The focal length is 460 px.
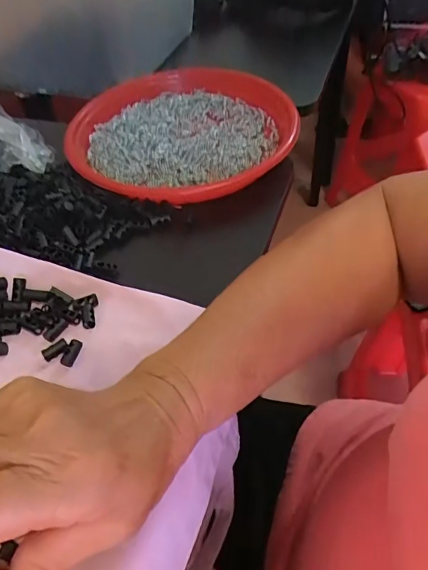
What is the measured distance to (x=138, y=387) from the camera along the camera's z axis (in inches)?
9.49

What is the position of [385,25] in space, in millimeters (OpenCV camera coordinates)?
(375, -569, 1002)

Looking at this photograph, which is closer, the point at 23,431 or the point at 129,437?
the point at 23,431

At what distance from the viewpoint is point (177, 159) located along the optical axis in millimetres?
461

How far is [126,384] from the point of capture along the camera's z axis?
245 millimetres

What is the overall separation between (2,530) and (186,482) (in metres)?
0.12

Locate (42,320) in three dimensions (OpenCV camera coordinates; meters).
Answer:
(-0.128, 0.027, 0.342)

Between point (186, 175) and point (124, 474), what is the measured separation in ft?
1.05

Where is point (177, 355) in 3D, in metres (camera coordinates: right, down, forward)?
(-0.021, 0.040, 0.263)

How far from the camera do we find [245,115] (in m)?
0.51

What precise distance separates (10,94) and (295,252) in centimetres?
51.4

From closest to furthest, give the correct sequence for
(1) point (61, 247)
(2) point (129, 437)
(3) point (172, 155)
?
(2) point (129, 437)
(1) point (61, 247)
(3) point (172, 155)

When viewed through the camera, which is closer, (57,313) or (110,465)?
(110,465)

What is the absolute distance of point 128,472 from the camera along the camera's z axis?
0.19 m

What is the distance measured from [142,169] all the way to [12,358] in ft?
0.74

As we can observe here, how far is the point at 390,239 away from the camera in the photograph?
12.09 inches

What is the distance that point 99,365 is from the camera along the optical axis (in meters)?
0.32

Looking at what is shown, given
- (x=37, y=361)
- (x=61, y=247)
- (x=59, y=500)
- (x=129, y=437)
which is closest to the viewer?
(x=59, y=500)

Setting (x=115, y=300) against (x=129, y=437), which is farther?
(x=115, y=300)

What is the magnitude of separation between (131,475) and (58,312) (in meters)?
0.19

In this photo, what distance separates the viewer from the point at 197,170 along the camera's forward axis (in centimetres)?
45.0

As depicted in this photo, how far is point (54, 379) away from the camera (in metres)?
0.32

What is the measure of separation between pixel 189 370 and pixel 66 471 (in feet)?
0.31
